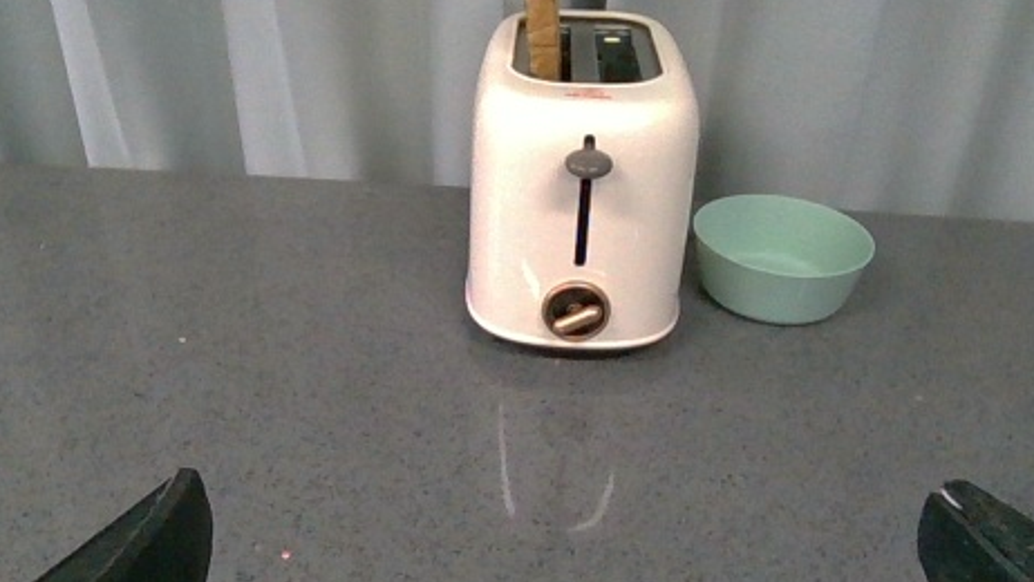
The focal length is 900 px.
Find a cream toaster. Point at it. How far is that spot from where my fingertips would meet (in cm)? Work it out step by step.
Where the fingertips would meet: at (556, 507), depth ≈ 10.2 cm
Cream toaster: at (580, 182), depth ≈ 48.1 cm
Ahead = object depth - fingertip depth = 48.1 - 10.2 = 37.9 cm
Right of the fingertips ≈ 4.6 cm
Down from the fingertips ≈ -9.5 cm
Straight-line distance = √(ahead² + right² + down²) = √(37.9² + 4.6² + (-9.5)²) = 39.3 cm
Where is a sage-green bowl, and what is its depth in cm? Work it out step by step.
Location: (775, 283)
Opposite edges: (699, 259), (871, 259)
Apparent size = 871 - 699 = 172 px
Real size ≈ 11.3 cm
Depth = focal length × real size / apparent size = 900 × 11.3 / 172 = 59.1 cm
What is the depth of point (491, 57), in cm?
54.5
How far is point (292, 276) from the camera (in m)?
0.65
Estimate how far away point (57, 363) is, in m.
0.55
